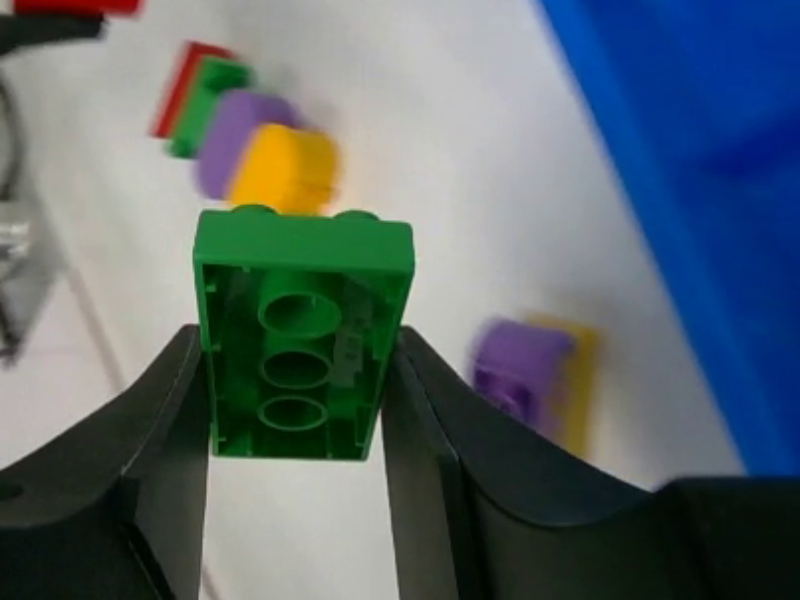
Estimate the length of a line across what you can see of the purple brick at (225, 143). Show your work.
Real size ≈ 6.3 cm
Edges: (196, 172), (277, 95)
Apparent size = √((277 - 196)² + (172 - 95)²) = 112 px
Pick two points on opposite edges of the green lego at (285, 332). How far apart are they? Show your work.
Real size ≈ 3.1 cm
Edges: (201, 332), (396, 332)
Apparent size = 396 - 201 = 195 px
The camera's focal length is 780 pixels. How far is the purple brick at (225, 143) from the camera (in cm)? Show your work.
Distance from the camera = focal length · real size / apparent size = 780 · 6.3 / 112 = 43.9 cm
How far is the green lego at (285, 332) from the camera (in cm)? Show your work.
Distance from the camera = focal length · real size / apparent size = 780 · 3.1 / 195 = 12.4 cm
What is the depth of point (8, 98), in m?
0.66
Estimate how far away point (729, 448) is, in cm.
26.1
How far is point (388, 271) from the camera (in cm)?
11.2
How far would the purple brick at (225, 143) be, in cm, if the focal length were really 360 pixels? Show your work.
Distance from the camera = focal length · real size / apparent size = 360 · 6.3 / 112 = 20.2 cm
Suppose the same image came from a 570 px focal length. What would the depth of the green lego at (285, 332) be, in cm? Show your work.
Distance from the camera = focal length · real size / apparent size = 570 · 3.1 / 195 = 9.1 cm
